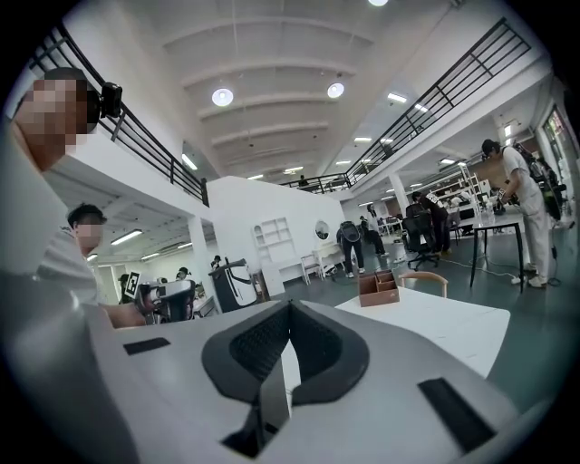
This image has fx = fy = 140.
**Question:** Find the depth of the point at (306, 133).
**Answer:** 592.7 cm or so.

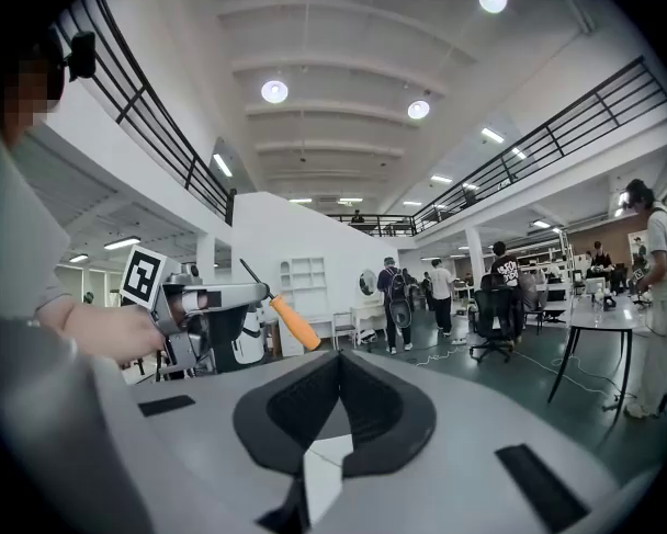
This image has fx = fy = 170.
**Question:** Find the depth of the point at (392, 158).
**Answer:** 586.8 cm or so.

